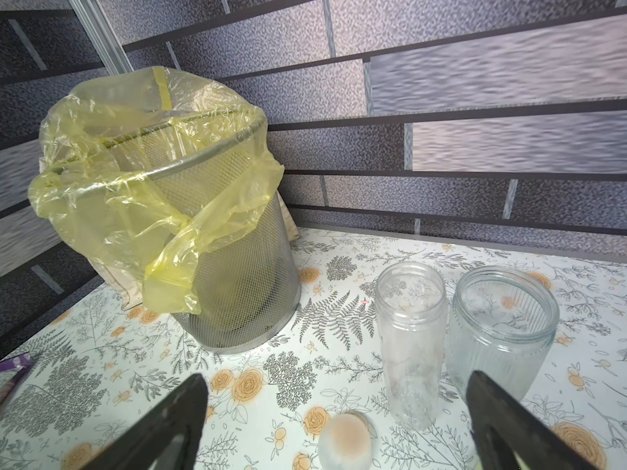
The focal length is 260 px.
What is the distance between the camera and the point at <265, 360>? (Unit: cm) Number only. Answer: 38.2
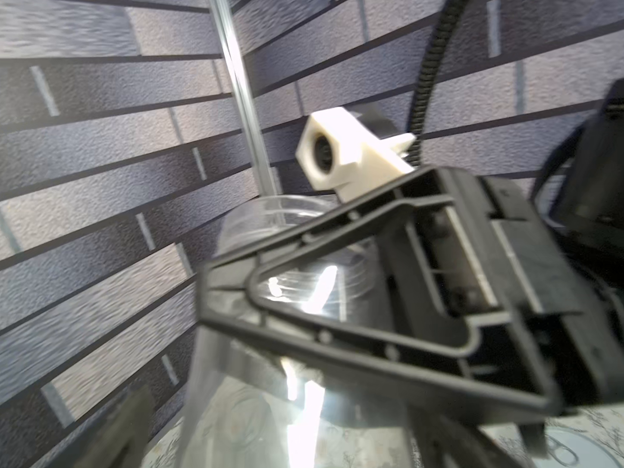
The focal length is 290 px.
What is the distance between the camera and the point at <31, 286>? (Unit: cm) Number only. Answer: 39.2
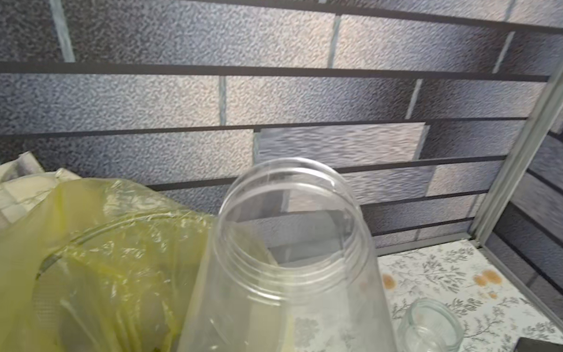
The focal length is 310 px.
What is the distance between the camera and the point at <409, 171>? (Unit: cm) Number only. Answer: 68.3
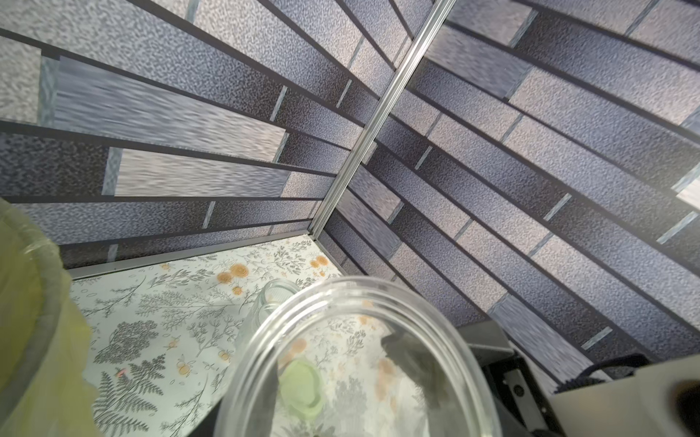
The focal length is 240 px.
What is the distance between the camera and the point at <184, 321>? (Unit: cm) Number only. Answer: 41.5
